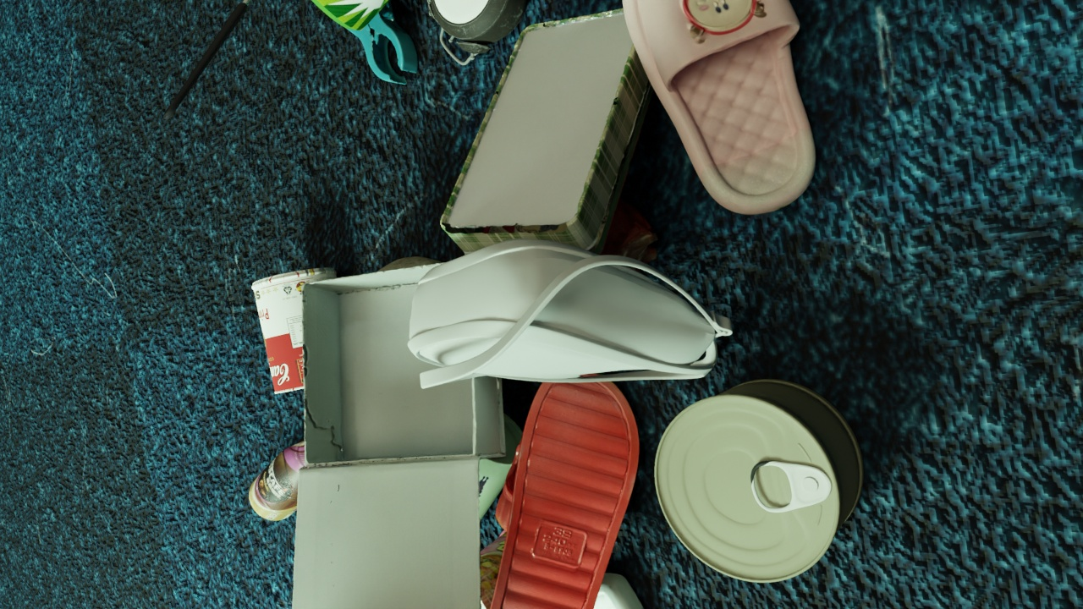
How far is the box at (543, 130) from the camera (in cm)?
56.5
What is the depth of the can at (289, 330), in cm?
81.5
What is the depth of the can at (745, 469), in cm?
54.8
